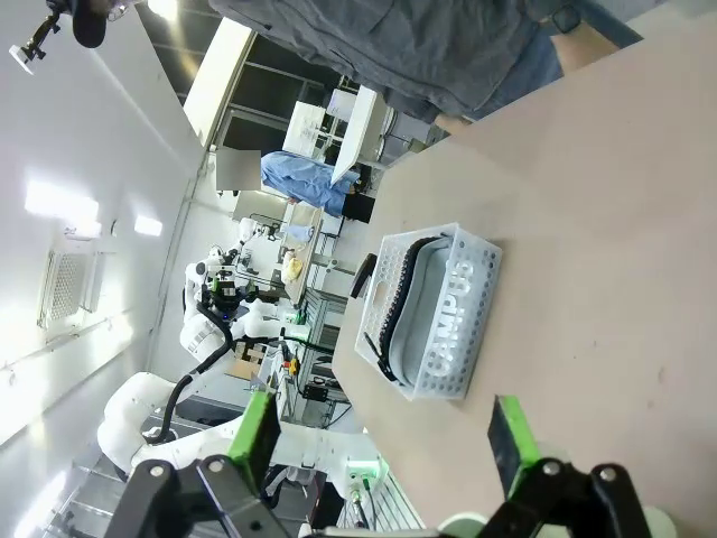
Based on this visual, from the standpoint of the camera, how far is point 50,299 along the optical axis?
2.28 metres

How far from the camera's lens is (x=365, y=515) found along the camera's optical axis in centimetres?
92.6

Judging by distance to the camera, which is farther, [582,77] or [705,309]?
[582,77]

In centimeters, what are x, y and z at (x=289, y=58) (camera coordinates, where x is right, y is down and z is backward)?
(-103.4, -328.8, -538.5)

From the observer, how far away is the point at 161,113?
3.48m

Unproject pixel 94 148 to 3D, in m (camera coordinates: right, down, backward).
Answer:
(-1.953, -0.965, -2.445)

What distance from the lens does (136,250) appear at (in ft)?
13.01

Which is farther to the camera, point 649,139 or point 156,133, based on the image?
point 156,133

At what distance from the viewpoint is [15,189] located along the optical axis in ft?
5.40

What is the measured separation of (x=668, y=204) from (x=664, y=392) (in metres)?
0.14

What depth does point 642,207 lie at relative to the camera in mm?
275

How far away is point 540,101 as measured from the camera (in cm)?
45.1

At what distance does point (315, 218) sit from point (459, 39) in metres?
1.90

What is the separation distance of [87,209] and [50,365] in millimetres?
1275

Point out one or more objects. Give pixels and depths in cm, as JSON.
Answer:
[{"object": "basket", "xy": [459, 304], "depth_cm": 46.6}]

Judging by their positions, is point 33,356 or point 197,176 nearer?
point 33,356

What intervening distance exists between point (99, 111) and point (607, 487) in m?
3.17

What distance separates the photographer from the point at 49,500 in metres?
2.50
